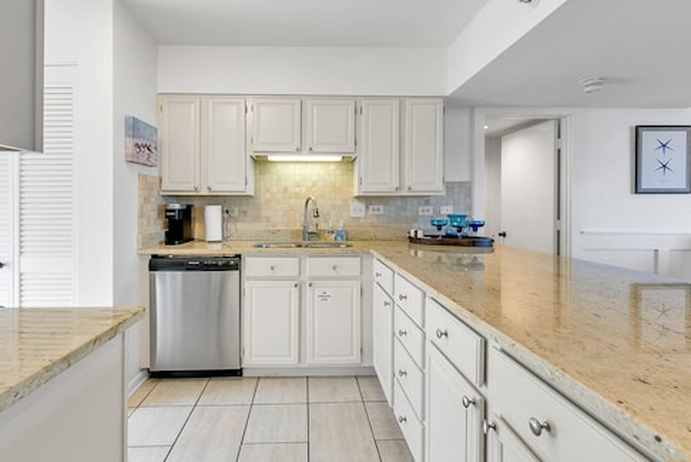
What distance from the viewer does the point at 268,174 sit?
3.57 meters

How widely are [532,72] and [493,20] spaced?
52 cm

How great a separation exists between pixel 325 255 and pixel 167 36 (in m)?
2.09

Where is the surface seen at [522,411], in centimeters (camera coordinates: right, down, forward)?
(38, 39, 92)

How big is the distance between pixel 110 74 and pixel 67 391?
7.34ft

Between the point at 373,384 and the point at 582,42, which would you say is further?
the point at 373,384

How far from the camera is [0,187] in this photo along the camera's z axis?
7.58ft

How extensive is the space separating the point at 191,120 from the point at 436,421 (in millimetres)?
2798

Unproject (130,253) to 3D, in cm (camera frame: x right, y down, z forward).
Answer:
(-148, 15, 264)

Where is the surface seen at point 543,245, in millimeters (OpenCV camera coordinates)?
(1973, 143, 4246)

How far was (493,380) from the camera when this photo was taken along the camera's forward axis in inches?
41.7

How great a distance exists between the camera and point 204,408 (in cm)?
246

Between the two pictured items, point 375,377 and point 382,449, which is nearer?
point 382,449

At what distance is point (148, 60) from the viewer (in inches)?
116

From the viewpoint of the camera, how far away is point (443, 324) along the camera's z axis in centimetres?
142

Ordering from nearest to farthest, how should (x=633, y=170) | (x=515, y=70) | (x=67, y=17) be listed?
(x=67, y=17) < (x=515, y=70) < (x=633, y=170)

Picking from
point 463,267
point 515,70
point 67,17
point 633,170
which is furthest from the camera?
point 633,170

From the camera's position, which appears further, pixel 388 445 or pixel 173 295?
pixel 173 295

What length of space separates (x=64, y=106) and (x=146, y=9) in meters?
0.86

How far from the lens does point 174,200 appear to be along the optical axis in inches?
135

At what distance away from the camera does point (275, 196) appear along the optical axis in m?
3.58

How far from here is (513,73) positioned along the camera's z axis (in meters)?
2.90

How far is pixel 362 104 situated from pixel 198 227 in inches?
70.4
